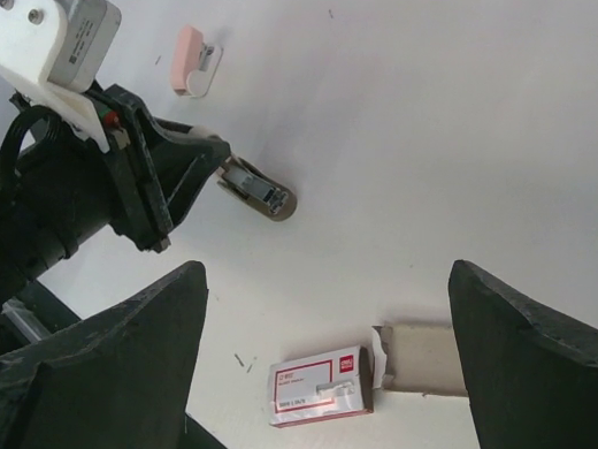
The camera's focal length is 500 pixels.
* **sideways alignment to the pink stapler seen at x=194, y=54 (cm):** left 13.2
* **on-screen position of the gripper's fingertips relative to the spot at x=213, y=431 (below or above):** above
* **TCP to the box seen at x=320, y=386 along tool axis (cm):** 2.6
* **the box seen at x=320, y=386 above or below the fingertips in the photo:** below
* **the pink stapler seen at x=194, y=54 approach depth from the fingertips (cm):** 34.5
